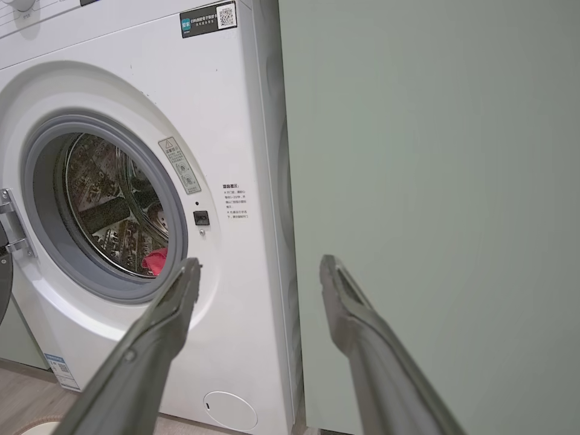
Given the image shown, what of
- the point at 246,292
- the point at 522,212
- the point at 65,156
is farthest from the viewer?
the point at 65,156

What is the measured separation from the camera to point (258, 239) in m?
0.401

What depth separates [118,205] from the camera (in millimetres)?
766

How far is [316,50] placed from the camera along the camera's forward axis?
1.033 ft

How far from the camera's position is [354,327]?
0.078m

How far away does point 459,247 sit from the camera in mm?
368

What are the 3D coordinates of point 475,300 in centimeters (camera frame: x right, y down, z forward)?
(23.3, 10.5, 38.9)

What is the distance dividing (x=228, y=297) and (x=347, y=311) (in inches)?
15.58

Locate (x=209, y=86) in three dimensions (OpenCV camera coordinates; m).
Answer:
(-0.095, -0.156, 0.340)

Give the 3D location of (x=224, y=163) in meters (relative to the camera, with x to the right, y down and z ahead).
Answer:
(-0.084, -0.069, 0.369)

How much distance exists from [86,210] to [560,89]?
807 millimetres

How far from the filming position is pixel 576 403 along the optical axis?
1.383ft

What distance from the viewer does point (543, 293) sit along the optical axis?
373mm

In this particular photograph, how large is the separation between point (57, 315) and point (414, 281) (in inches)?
26.84

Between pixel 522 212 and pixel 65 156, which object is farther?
pixel 65 156

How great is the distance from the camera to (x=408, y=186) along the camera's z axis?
0.352 meters

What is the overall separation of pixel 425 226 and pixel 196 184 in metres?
0.301

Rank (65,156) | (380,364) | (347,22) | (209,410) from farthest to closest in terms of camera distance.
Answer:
(209,410)
(65,156)
(347,22)
(380,364)

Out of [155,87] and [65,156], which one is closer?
[155,87]

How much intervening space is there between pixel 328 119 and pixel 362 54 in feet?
0.237

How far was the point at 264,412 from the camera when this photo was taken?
53.4cm

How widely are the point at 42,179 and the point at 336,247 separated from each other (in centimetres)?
52.2
